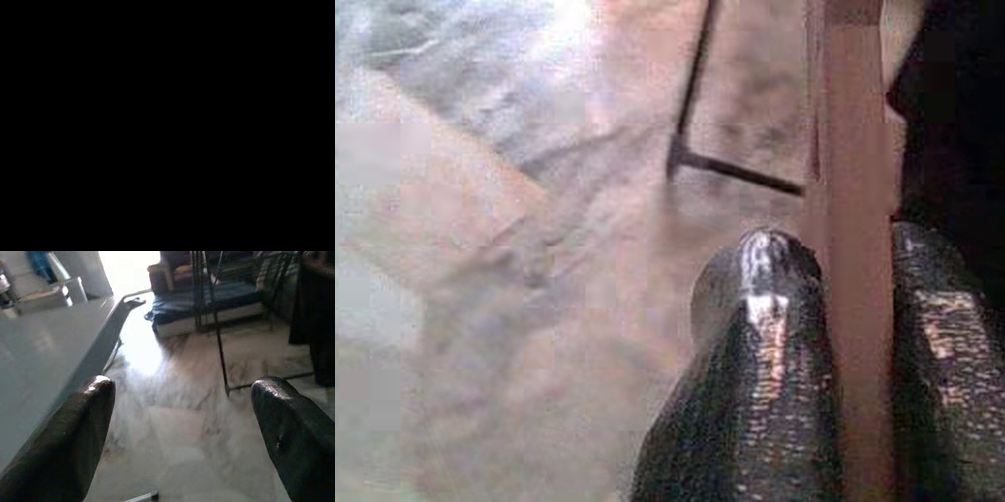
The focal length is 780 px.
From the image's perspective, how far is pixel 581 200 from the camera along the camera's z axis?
1.002 metres

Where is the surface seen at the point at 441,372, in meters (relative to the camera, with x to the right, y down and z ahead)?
(-0.233, 0.124, 0.858)

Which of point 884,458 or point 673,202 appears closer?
point 884,458

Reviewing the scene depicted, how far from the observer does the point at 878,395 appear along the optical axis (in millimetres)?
67

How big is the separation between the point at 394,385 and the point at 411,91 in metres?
0.415

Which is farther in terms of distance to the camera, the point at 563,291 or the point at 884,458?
the point at 563,291

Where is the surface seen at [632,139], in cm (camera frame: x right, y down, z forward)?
(-4.9, -15.3, 107.8)

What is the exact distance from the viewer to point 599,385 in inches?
34.17

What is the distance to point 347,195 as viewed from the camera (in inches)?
37.85

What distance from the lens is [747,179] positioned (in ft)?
3.360

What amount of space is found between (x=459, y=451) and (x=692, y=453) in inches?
31.54

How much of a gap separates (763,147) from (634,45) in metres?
0.263

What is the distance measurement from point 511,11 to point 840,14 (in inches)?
47.06

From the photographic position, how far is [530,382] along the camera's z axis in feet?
2.830

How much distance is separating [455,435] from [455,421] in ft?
0.046

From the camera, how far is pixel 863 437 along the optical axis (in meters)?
0.067

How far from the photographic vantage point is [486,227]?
96.0 cm

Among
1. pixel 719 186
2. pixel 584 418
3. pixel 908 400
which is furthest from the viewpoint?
pixel 719 186

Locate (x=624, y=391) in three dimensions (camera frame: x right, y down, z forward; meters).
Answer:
(-0.046, 0.150, 0.867)

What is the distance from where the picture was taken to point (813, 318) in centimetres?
6.9

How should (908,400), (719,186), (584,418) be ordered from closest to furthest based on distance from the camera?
(908,400) → (584,418) → (719,186)

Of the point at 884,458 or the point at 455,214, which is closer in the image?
the point at 884,458
